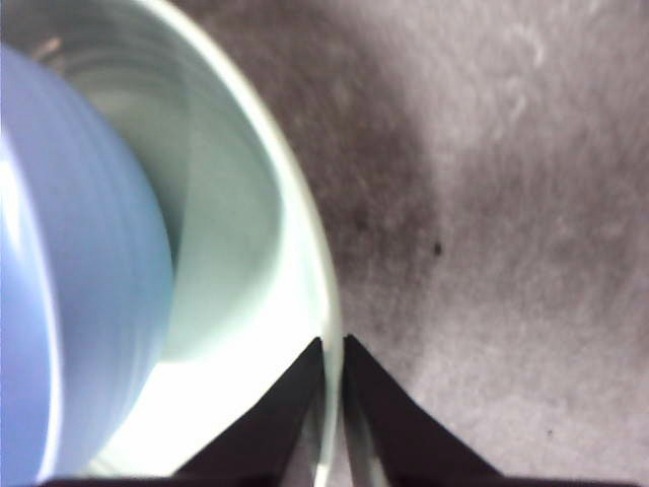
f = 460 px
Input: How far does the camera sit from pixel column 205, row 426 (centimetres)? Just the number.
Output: 17.2
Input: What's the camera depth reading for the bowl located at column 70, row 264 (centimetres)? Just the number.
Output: 12.3
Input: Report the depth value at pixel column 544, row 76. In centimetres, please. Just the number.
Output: 11.7
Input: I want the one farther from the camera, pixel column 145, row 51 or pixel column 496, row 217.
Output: pixel column 145, row 51
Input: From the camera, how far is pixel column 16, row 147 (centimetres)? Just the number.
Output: 12.4
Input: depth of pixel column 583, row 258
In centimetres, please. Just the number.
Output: 12.0
